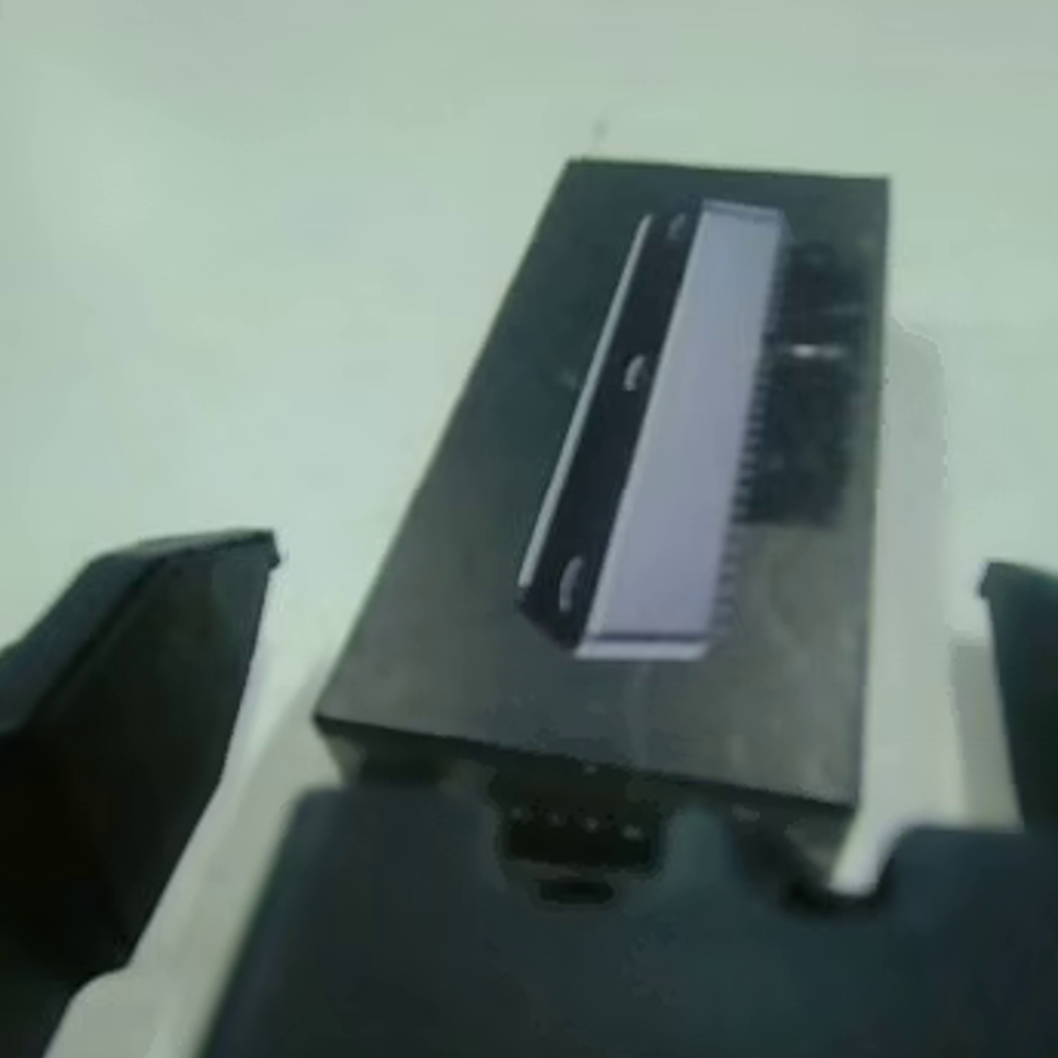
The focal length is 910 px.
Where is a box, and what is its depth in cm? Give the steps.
Location: (613, 628)
Edge pixels: (411, 505), (871, 535)
Apparent span = sqrt((871 - 411)^2 + (535 - 505)^2) = 461 px
Actual span ≈ 4.9 cm
Distance from the camera = focal length * actual span / apparent span = 910 * 4.9 / 461 = 9.7 cm
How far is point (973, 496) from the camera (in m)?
0.134
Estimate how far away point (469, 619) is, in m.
0.090
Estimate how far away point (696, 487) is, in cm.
10.0
